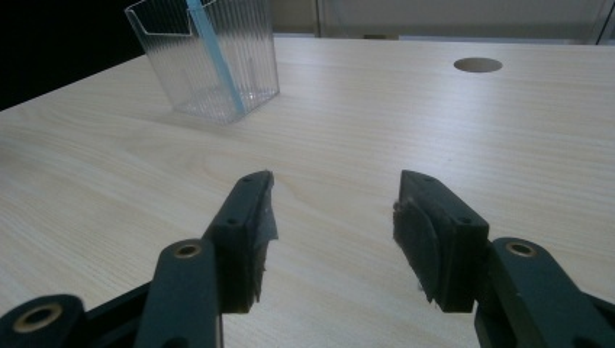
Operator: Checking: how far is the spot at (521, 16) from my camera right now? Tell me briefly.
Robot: Roughly 47.1 inches from the viewpoint.
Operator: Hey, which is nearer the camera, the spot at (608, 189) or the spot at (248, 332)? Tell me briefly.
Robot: Going with the spot at (248, 332).
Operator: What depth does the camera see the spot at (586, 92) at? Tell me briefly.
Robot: About 10.9 inches.
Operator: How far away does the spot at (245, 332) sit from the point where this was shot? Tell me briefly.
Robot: 5.8 inches from the camera.
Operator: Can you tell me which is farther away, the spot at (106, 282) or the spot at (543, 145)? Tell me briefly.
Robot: The spot at (543, 145) sits farther back.
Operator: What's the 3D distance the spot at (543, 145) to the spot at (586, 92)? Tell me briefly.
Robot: I'd say 4.1 inches.
